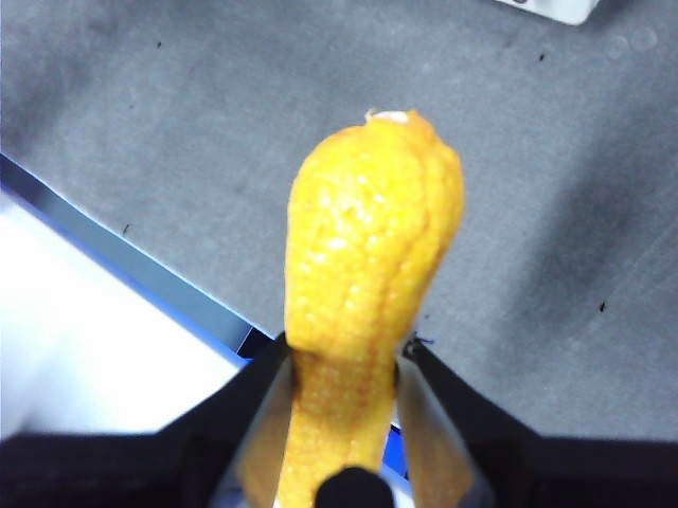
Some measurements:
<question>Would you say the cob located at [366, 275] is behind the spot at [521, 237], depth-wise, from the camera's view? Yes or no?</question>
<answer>No</answer>
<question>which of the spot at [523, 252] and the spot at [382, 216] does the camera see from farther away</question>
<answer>The spot at [523, 252]</answer>
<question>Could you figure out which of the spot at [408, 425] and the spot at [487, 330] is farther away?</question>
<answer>The spot at [487, 330]</answer>
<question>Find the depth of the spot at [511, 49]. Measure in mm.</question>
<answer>Approximately 322 millimeters</answer>
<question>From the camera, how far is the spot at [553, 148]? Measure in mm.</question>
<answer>Approximately 307 millimeters</answer>
